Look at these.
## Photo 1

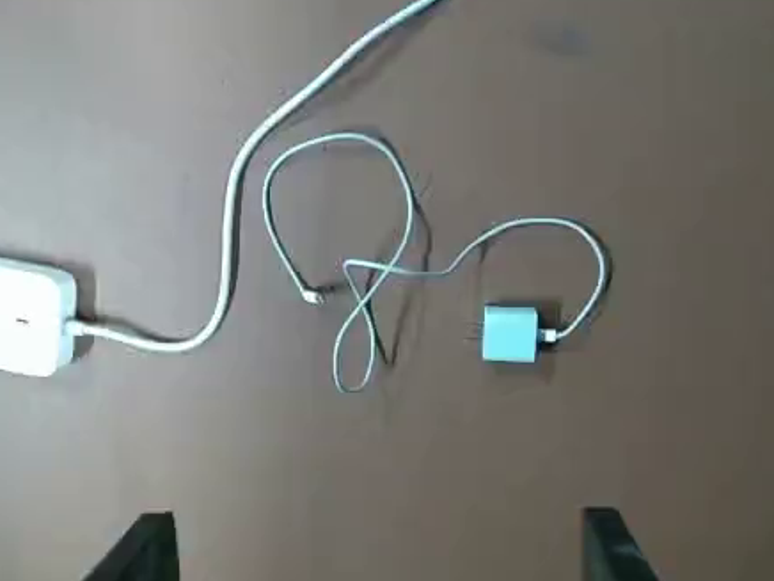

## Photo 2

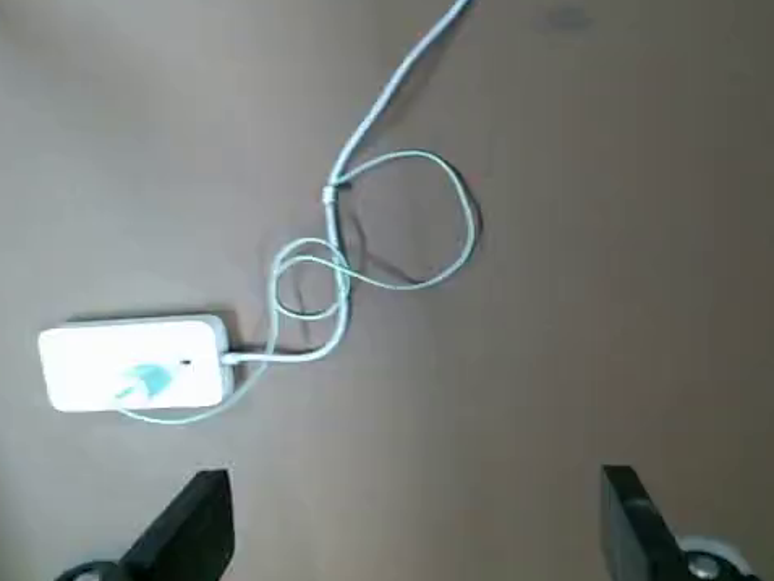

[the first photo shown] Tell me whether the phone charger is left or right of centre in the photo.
right

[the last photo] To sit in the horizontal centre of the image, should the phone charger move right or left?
right

